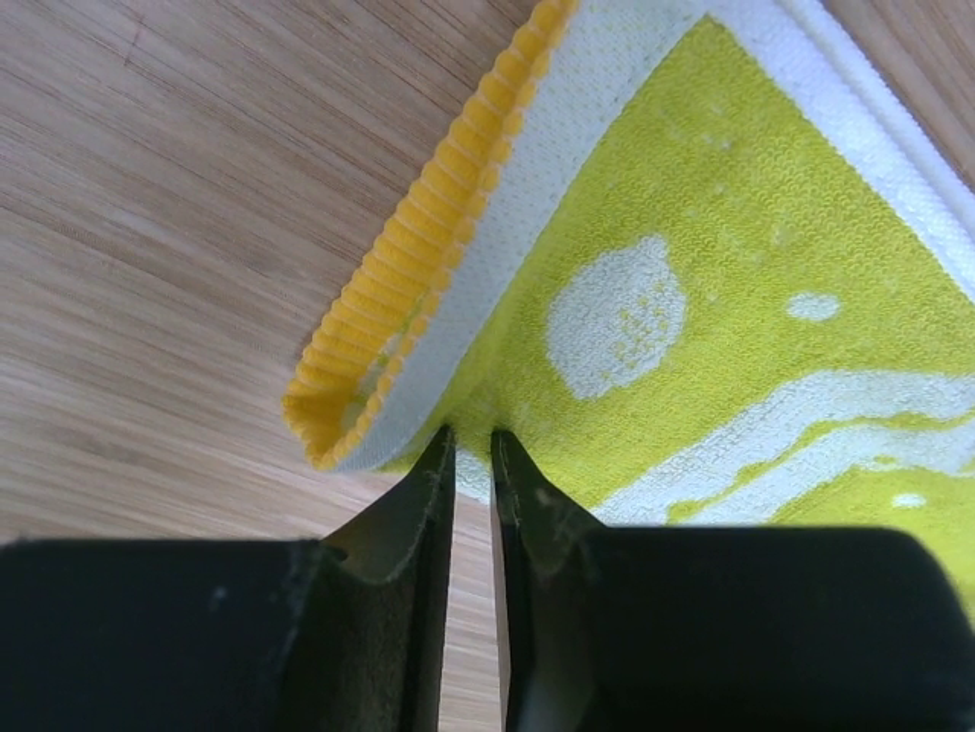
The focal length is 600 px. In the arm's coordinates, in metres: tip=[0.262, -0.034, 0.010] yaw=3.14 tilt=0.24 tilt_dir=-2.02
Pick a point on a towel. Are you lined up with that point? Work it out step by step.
Towel: pixel (675, 258)
Where the gripper would land: (475, 442)
Error right in the image ≈ 0.039 m
Error up in the image ≈ 0.052 m
Image right, in the arm's axes = (cos(yaw), sin(yaw)) = (cos(3.14), sin(3.14)) = (-1.000, 0.002)
Image up, in the arm's axes = (-sin(yaw), cos(yaw)) = (-0.002, -1.000)
Move = error right × image right + error up × image up = 0.039 × (-1.000, 0.002) + 0.052 × (-0.002, -1.000) = (-0.039, -0.052) m
New position = tip + move = (0.262, -0.034) + (-0.039, -0.052) = (0.223, -0.086) m
Distance to move = √((-0.039)² + (-0.052)²) = 0.065 m
Lined up (within 0.02 m)? 0.065 ≥ 0.02, so no
